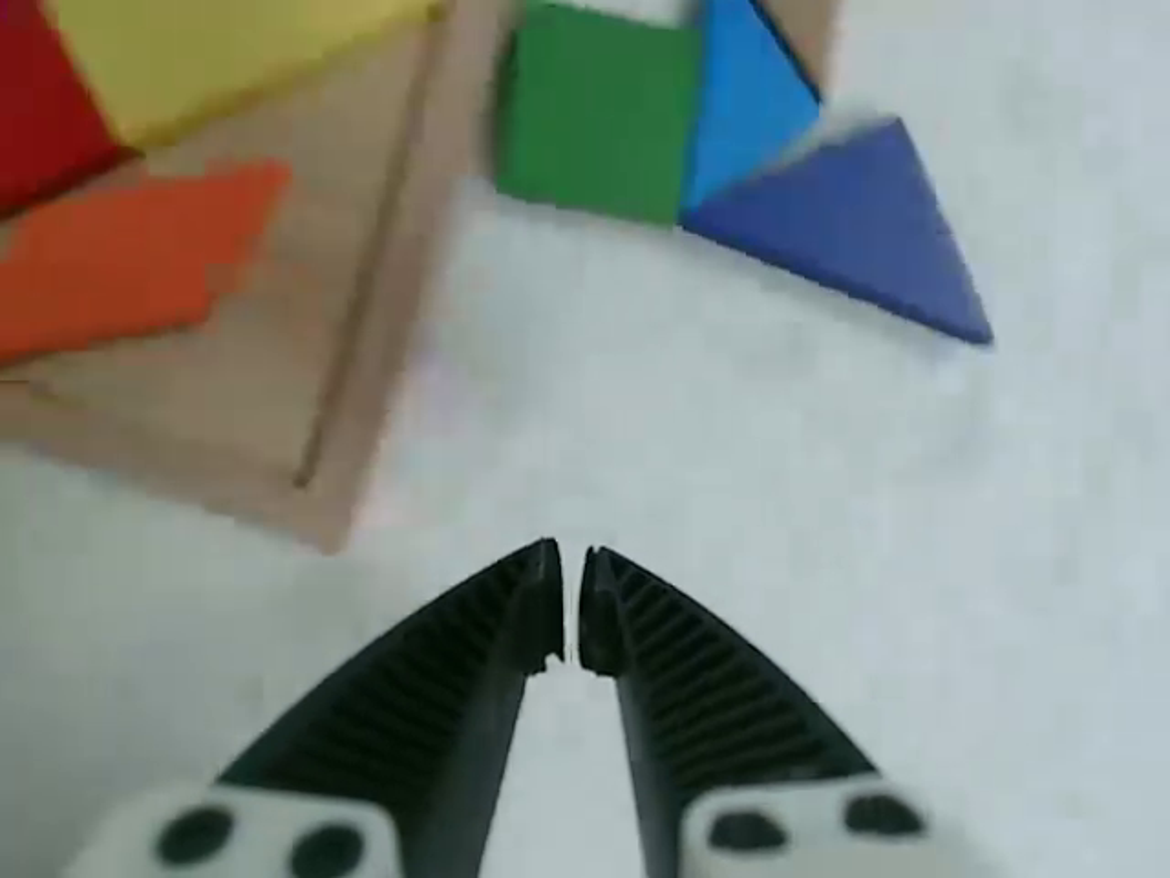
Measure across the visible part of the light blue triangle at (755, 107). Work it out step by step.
Physical size ≈ 2.6 cm
Edge pixels: (698, 103), (818, 113)
Apparent size = √((818 − 698)² + (113 − 103)²) = 120 px
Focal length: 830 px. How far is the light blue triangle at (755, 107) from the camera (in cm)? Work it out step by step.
Distance = focal length × physical size ÷ apparent size = 830 × 2.6 ÷ 120 = 18.0 cm
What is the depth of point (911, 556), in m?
0.189
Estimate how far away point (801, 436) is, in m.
0.184
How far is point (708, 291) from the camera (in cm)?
18.1
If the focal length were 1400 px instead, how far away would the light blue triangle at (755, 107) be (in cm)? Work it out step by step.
Distance = focal length × physical size ÷ apparent size = 1400 × 2.6 ÷ 120 = 30.3 cm
